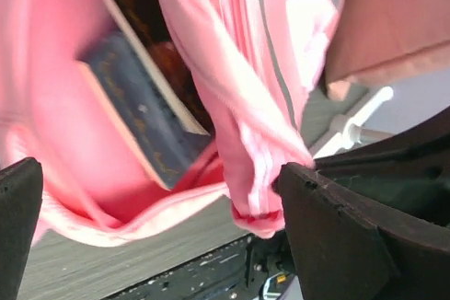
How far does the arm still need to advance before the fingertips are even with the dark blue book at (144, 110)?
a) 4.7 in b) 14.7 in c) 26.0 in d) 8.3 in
a) 4.7 in

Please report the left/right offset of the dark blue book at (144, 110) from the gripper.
left by 0.5 in

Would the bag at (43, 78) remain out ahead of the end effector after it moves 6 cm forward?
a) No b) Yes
b) Yes

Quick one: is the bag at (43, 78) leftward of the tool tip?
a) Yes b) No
a) Yes

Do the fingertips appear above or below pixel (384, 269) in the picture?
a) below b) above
b) above

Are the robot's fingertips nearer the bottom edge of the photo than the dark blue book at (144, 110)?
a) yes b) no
a) yes

